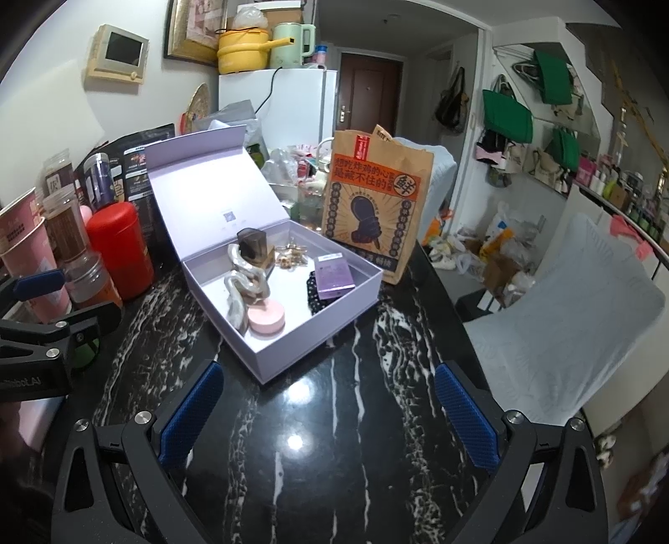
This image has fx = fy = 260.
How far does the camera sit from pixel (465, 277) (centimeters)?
174.9 centimetres
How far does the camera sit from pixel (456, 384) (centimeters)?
8.8 centimetres
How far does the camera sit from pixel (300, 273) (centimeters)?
44.1 centimetres
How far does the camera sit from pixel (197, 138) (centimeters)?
39.5 centimetres
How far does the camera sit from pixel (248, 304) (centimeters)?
34.0 centimetres
